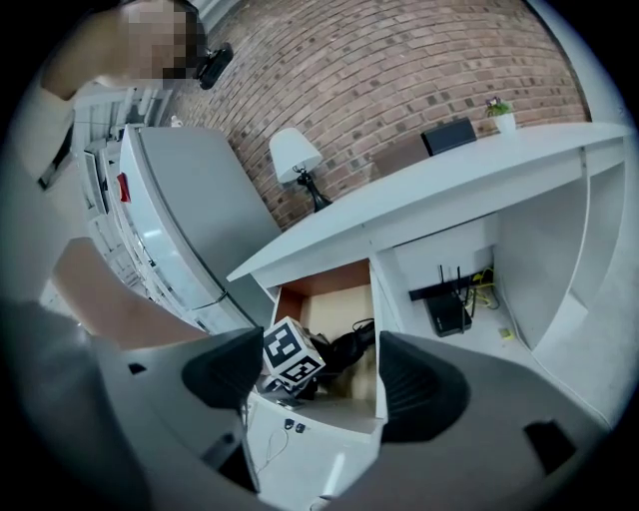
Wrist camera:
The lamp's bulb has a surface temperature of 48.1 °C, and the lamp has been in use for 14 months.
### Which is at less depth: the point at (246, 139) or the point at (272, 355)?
The point at (272, 355)

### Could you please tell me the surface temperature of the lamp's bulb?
The surface temperature of the lamp's bulb is 48.1 °C.

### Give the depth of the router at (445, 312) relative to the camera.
About 22.5 inches

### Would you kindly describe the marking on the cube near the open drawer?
It has black and white square patterns that look like printed fiducial markers.

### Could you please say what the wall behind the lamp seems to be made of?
It seems to be made of bricks.

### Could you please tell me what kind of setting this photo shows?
An indoor room with white furniture

